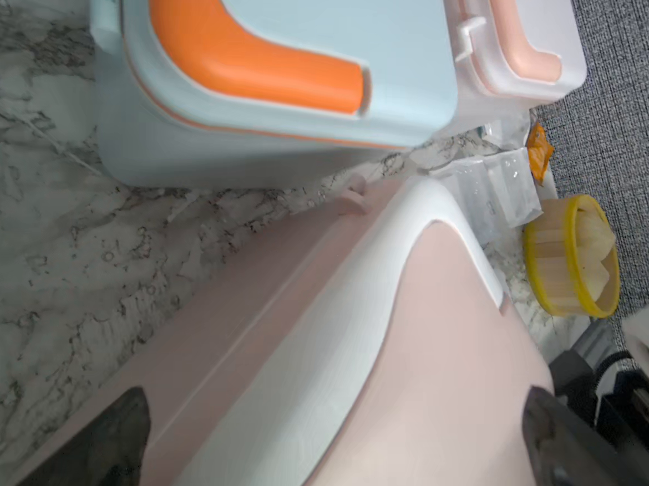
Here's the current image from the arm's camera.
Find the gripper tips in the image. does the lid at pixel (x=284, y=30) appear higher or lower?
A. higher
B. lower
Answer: A.
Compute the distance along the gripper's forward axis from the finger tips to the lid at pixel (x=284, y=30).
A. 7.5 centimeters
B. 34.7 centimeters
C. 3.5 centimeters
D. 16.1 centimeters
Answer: A.
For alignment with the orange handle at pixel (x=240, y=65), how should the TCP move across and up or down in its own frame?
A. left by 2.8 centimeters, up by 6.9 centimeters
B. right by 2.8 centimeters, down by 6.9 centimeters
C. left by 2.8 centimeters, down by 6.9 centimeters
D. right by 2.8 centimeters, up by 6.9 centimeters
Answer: A.
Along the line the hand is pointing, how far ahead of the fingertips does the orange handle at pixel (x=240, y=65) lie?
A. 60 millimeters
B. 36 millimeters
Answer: A.
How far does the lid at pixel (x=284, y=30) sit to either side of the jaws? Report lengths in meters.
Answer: left by 0.014 meters
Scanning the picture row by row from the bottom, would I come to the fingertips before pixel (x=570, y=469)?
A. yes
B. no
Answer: B.
